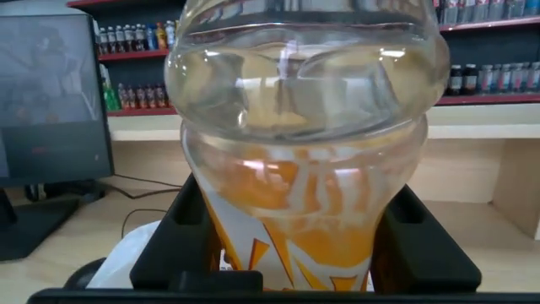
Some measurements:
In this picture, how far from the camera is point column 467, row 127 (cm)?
37.3 cm
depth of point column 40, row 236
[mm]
495 mm
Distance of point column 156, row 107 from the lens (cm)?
200.2 cm
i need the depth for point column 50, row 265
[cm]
43.8 cm
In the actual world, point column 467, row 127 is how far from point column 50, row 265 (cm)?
65.4 cm
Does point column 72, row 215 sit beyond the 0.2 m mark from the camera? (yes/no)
Yes
